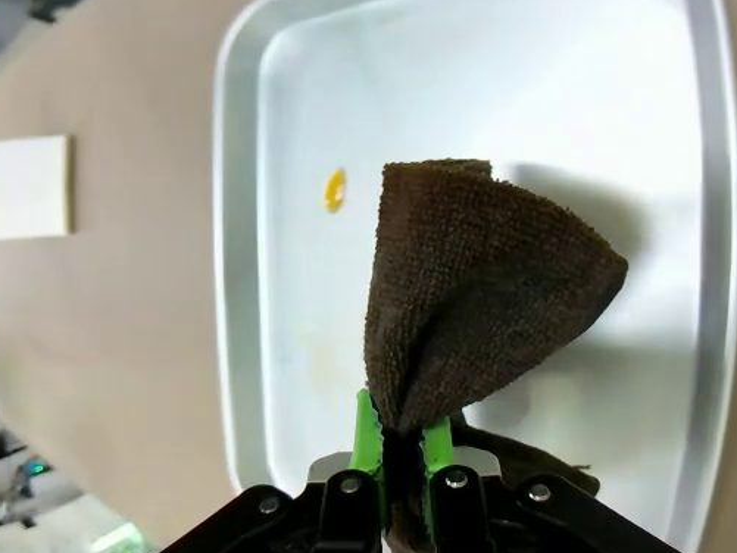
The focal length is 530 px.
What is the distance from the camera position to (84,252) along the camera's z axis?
0.509m

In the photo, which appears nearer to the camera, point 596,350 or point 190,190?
point 596,350

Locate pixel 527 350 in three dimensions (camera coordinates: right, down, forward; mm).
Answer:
(40, 19, 130)

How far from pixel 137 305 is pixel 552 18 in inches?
15.87

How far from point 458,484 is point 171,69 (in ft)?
1.350

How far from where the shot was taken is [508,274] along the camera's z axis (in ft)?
0.409

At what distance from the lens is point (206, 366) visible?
405 millimetres

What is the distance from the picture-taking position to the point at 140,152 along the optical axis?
43.6cm

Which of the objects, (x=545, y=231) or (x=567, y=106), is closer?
(x=545, y=231)

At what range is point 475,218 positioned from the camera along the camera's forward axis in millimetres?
122

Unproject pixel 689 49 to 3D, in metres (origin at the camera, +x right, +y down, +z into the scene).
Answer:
(0.146, -0.103, 0.200)

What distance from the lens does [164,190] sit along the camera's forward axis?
1.371 ft

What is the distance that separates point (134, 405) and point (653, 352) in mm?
450

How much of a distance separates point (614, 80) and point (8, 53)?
3348 mm

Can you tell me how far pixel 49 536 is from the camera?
684 mm

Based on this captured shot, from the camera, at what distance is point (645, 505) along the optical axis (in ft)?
0.758

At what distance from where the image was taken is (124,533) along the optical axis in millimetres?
763

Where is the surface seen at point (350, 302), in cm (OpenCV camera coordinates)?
(-1.0, 1.5, 31.6)

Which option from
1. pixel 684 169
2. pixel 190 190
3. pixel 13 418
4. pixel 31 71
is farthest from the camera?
pixel 13 418

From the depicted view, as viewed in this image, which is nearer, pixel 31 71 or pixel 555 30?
pixel 555 30

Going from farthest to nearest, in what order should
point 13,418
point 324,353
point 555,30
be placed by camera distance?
point 13,418 → point 324,353 → point 555,30

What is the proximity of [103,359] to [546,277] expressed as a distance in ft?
1.651

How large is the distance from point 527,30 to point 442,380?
198mm
